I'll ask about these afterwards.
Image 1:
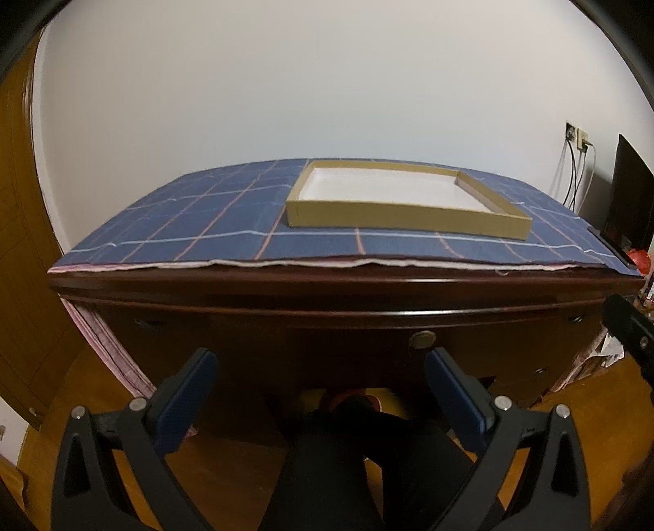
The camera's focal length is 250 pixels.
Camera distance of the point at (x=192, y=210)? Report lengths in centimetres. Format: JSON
{"value_cm": 29.5}
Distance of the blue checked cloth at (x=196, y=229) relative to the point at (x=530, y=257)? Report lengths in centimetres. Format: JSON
{"value_cm": 33.3}
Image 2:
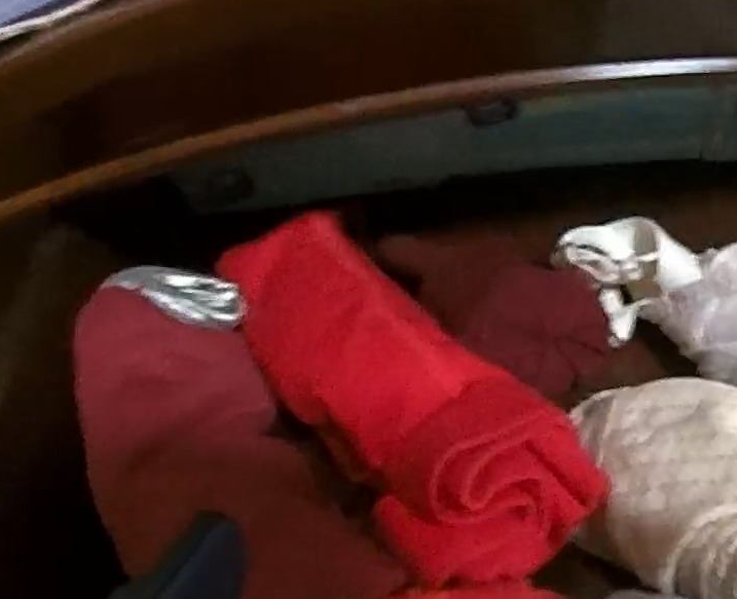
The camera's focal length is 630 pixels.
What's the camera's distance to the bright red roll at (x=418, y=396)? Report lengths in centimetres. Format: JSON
{"value_cm": 14.0}
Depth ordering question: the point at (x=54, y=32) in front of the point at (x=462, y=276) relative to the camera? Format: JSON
{"value": true}
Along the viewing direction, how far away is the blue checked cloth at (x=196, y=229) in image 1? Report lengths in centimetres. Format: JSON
{"value_cm": 24.1}
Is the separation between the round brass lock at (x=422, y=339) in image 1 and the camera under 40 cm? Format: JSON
{"value": true}
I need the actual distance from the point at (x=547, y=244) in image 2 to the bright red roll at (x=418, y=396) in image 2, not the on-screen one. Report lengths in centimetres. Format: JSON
{"value_cm": 11.6}
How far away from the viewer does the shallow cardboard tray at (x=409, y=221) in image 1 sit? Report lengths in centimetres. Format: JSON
{"value_cm": 21.0}
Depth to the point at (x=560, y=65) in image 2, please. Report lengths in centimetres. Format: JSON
{"value_cm": 16.8}
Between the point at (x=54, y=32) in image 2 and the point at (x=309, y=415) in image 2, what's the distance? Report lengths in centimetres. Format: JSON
{"value_cm": 12.8}
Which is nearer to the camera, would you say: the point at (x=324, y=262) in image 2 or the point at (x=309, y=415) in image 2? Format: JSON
{"value": "point at (x=309, y=415) in image 2"}
